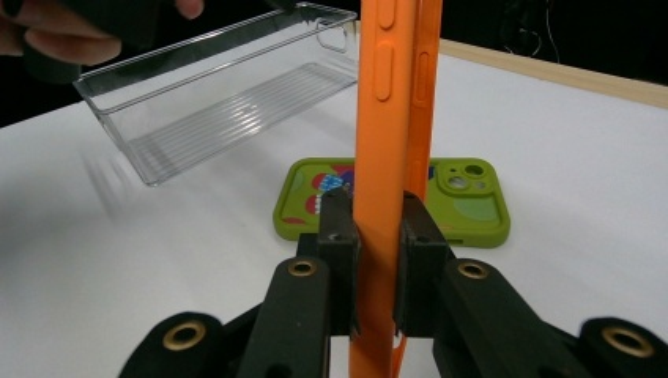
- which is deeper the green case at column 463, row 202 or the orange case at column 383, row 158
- The green case sits farther back.
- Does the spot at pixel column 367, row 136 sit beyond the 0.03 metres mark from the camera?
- yep
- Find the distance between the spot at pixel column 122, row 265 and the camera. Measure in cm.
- The camera is 23.3 centimetres from the spot at pixel column 122, row 265.
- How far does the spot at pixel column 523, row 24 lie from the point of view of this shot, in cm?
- That's 136.0 centimetres.
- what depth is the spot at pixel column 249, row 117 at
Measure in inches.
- 14.3 inches from the camera.
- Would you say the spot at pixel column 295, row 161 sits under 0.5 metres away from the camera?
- yep
